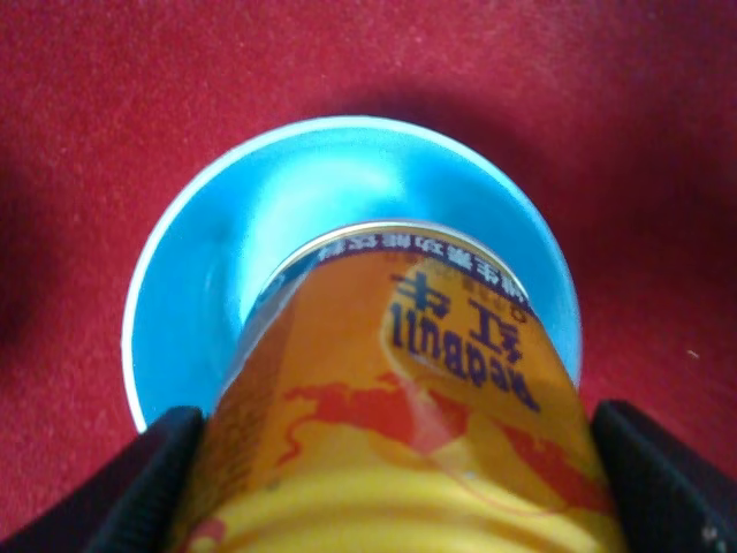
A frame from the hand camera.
| less depth (the spot at pixel 621,203 vs the spot at pixel 651,494) | The spot at pixel 651,494 |
| point-to-point distance the spot at pixel 273,222–the spot at pixel 190,264 | 32 millimetres |
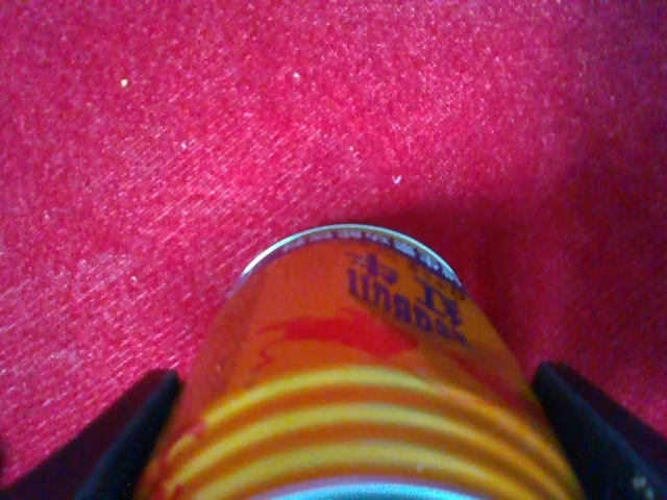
| point-to-point distance the spot at pixel 96,24–the spot at pixel 330,131 | 53 millimetres |
